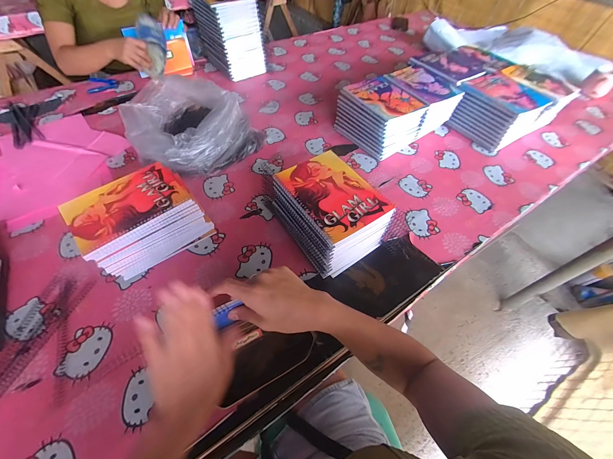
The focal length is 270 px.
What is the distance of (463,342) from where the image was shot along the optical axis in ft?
4.663

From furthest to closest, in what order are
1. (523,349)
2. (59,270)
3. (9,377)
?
(523,349), (59,270), (9,377)

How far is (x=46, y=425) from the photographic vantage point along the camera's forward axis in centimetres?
39.5

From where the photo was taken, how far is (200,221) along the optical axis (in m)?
0.567

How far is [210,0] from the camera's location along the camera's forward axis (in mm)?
865

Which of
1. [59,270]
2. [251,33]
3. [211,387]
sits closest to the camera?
[211,387]

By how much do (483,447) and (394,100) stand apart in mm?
761

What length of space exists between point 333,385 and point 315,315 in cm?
35.5

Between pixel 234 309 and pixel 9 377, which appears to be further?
pixel 9 377

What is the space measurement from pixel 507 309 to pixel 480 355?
13.86 inches

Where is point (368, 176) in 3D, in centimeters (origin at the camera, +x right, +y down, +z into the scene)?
(17.2, -14.9, 74.6)

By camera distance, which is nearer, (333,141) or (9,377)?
(9,377)

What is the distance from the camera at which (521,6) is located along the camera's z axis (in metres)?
1.352

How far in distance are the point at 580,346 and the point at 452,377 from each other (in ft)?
5.617

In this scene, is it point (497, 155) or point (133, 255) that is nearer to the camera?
point (133, 255)

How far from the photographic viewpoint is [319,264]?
0.541 m

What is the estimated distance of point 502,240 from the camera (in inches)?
73.91

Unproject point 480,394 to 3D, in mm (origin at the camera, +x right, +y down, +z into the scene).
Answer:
(217, 205, 331)

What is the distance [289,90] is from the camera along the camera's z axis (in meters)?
1.006

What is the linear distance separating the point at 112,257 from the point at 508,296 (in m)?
2.060

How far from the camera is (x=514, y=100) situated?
790 millimetres

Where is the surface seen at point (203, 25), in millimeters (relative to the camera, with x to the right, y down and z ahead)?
(-377, -745, 973)

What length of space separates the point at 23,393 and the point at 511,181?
117.4cm
